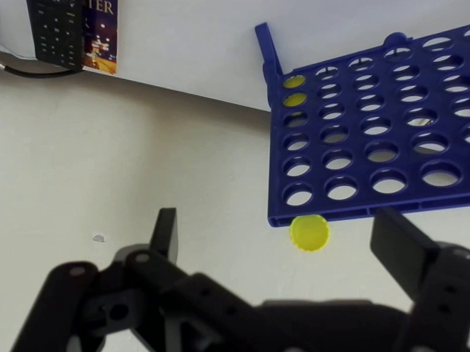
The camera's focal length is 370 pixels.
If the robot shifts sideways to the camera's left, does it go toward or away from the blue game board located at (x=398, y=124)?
Away from.
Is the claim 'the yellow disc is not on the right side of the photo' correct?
No.
